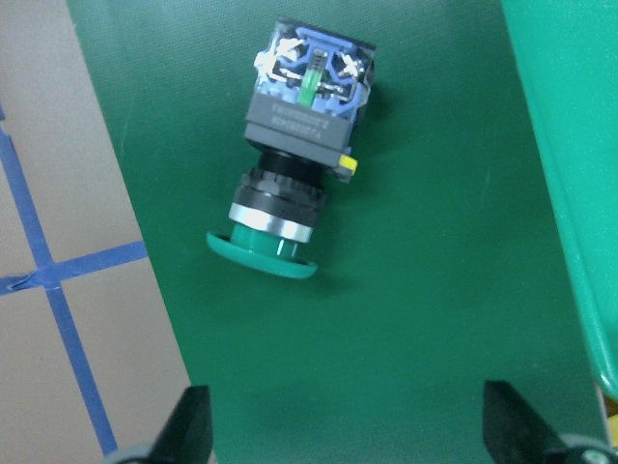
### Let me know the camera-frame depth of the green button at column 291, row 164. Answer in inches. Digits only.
5.6

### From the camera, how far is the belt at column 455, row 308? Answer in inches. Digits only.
6.7

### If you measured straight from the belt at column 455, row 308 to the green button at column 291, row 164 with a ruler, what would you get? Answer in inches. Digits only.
3.3

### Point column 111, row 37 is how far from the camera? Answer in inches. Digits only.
6.4

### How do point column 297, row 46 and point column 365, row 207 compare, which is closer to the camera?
point column 297, row 46

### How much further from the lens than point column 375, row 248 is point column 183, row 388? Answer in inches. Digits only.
3.4

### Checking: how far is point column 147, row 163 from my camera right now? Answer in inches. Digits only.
6.7

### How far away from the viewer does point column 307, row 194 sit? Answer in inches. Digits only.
5.7

